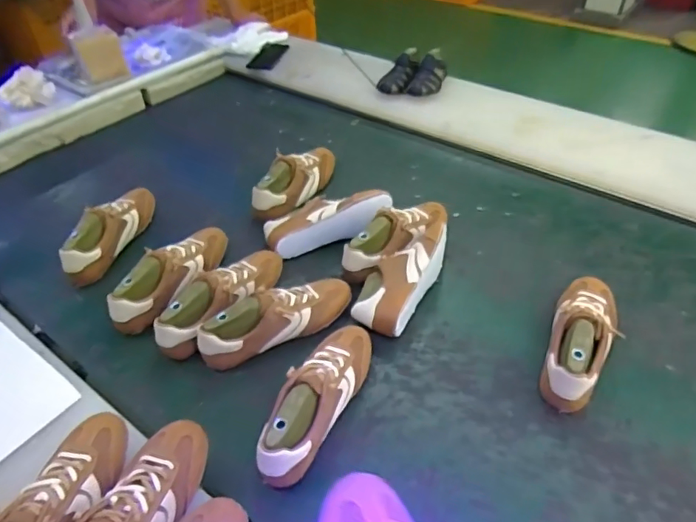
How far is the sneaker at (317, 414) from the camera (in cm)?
65.1
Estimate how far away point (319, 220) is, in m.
0.877
